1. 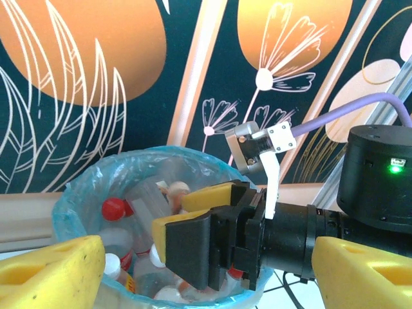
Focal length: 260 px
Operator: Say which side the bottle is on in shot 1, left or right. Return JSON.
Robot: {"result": "left"}
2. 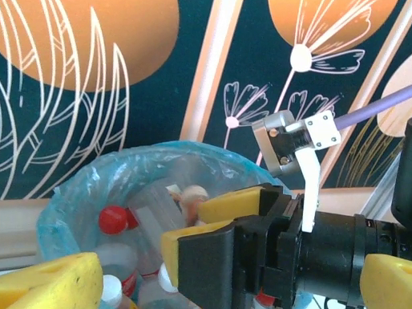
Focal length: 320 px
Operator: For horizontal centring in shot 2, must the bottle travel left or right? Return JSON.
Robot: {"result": "right"}
